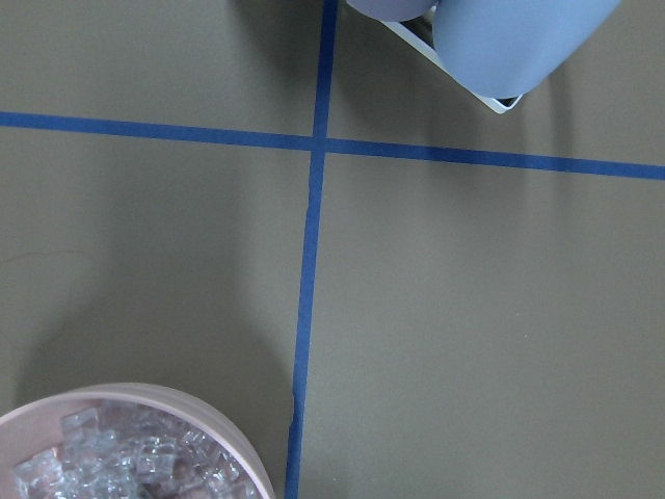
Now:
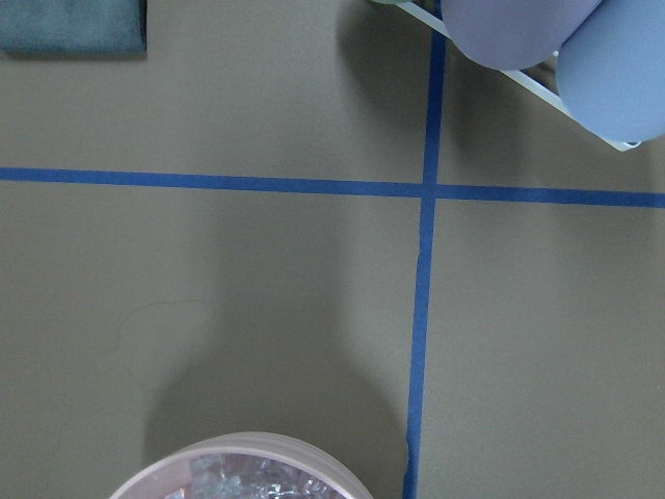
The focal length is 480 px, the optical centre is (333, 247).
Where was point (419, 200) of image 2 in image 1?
[309, 153]
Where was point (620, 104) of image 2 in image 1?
[481, 53]
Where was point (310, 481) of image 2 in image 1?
[189, 432]
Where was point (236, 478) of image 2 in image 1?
[111, 432]
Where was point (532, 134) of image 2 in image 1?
[417, 94]
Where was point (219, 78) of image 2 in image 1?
[105, 18]
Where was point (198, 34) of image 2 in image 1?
out of view
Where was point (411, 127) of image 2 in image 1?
[303, 80]
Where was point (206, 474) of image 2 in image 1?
[79, 431]
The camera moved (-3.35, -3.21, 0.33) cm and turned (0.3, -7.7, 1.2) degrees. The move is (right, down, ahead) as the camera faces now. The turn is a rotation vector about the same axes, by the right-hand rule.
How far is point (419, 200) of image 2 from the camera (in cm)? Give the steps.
Match in image 1: (309, 153)
Lens distortion: small
With the camera's turn undone = (309, 153) rotated by (-0.3, 7.7, -1.2) degrees = (372, 155)
Parallax in x = 372 - 419 = -47 px
Pixels from centre = 372 - 333 = 39 px
Depth = (focal length * move right - pixels from centre * move ahead) / parallax = (480 * (-3.35) - 39 * 0.33) / (-47) = (-1608 - 12.87) / (-47) = -1620.87 / (-47) = 34.5 cm
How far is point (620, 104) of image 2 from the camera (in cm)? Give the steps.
Match in image 1: (481, 53)
Lens distortion: small
With the camera's turn undone = (481, 53) rotated by (-0.3, 7.7, -1.2) degrees = (550, 42)
Parallax in x = 550 - 620 = -70 px
Pixels from centre = 550 - 333 = 217 px
Depth = (focal length * move right - pixels from centre * move ahead) / parallax = (480 * (-3.35) - 217 * 0.33) / (-70) = (-1608 - 71.61) / (-70) = -1679.61 / (-70) = 24.0 cm
